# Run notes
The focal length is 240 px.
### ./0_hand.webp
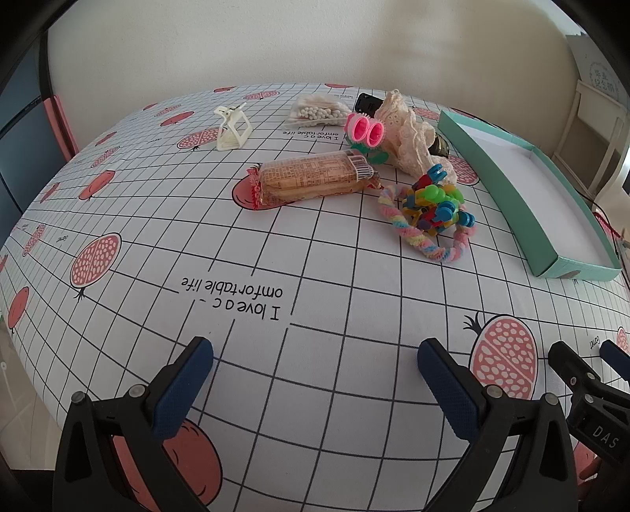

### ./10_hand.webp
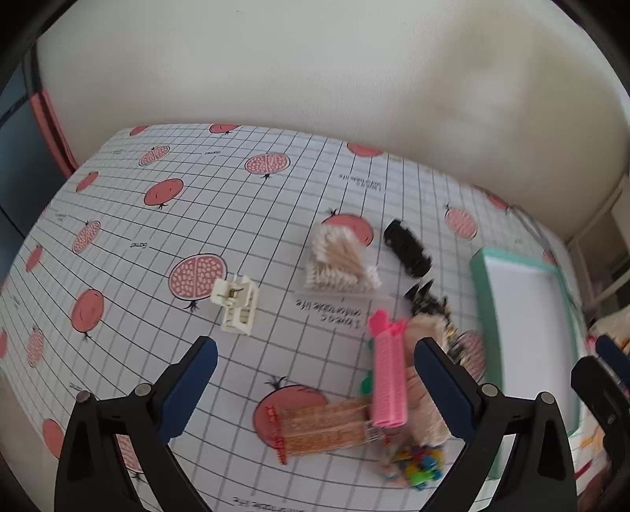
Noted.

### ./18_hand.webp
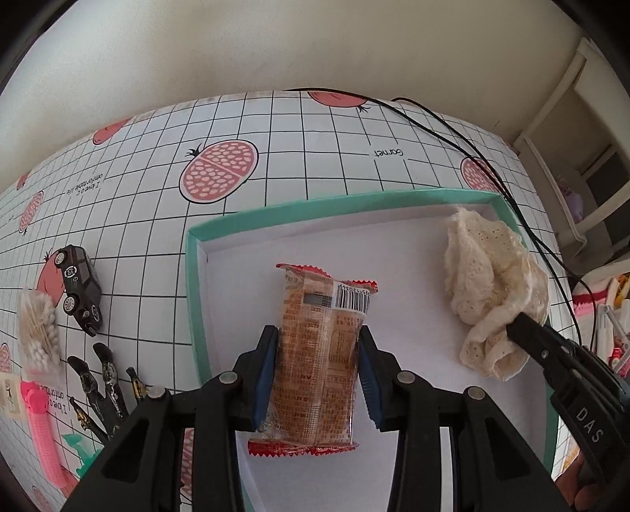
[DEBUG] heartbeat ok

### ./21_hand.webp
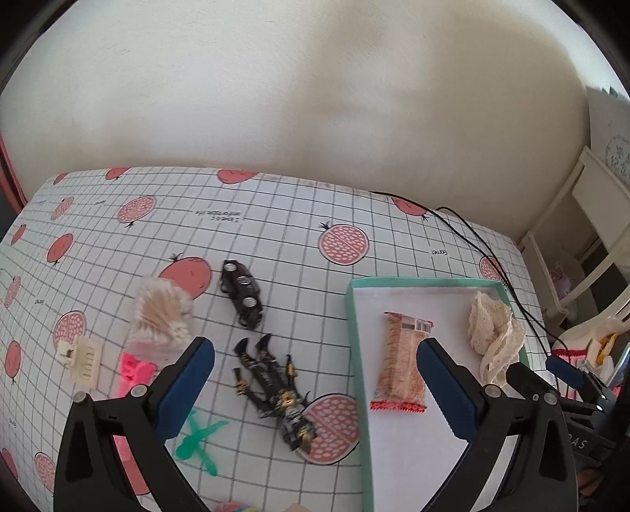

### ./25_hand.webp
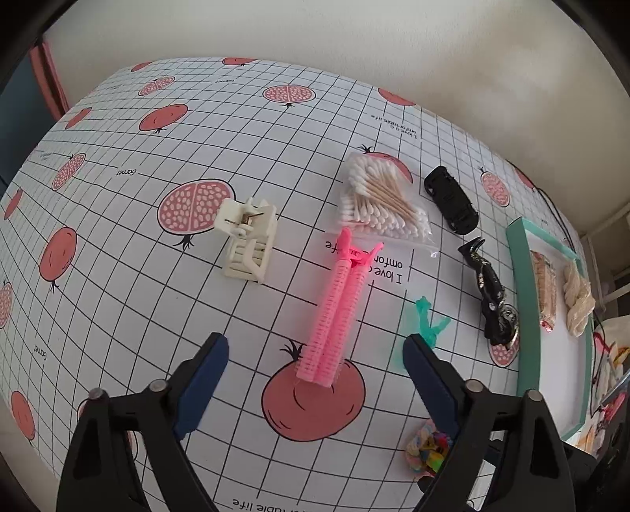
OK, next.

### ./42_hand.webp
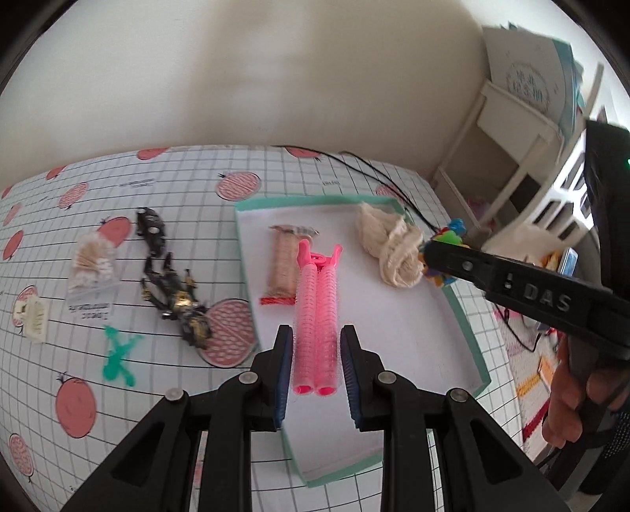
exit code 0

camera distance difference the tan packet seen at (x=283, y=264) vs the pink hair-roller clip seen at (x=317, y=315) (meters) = 0.104
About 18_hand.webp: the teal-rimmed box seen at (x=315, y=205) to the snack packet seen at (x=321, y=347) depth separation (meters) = 0.027
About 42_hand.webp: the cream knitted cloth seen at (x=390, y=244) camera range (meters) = 0.263
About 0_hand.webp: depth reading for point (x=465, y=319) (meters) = 0.123
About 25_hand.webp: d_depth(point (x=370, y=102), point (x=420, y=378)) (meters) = 0.203
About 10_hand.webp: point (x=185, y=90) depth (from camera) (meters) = 0.424
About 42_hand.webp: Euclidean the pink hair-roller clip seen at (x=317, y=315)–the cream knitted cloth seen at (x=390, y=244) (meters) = 0.164
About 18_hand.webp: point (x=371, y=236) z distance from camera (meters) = 0.153
